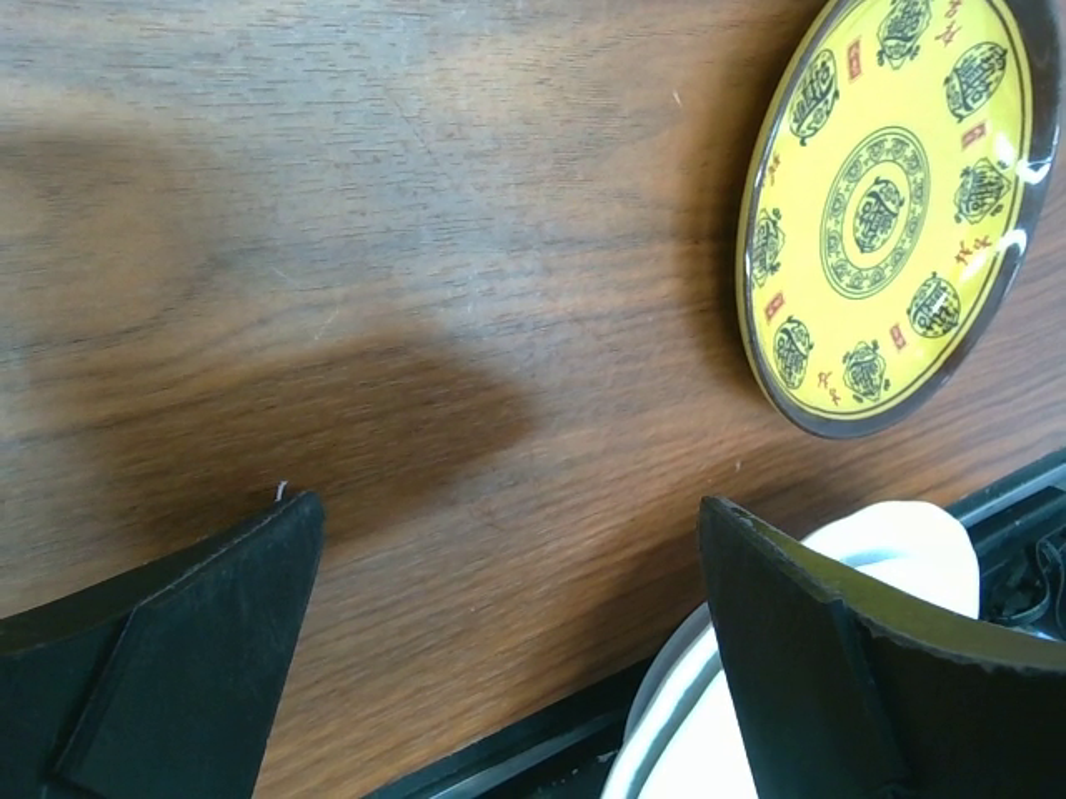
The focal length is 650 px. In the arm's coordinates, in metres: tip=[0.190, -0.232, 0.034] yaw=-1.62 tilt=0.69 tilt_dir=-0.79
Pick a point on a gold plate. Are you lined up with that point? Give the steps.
Gold plate: pixel (893, 198)
Going straight down, the gripper lands at: (462, 468)
Error right in the image ≈ 0.155 m
Error up in the image ≈ 0.066 m
Image right, in the arm's axes = (cos(yaw), sin(yaw)) = (cos(-1.62), sin(-1.62)) = (-0.049, -0.999)
Image up, in the arm's axes = (-sin(yaw), cos(yaw)) = (0.999, -0.049)
Move = error right · image right + error up · image up = 0.155 · (-0.049, -0.999) + 0.066 · (0.999, -0.049) = (0.058, -0.158) m
Target = tip + move = (0.190, -0.232) + (0.058, -0.158) = (0.248, -0.390) m
Distance to move = √(0.058² + (-0.158)²) = 0.168 m
Lined up (within 0.02 m)? 0.168 ≥ 0.02, so no
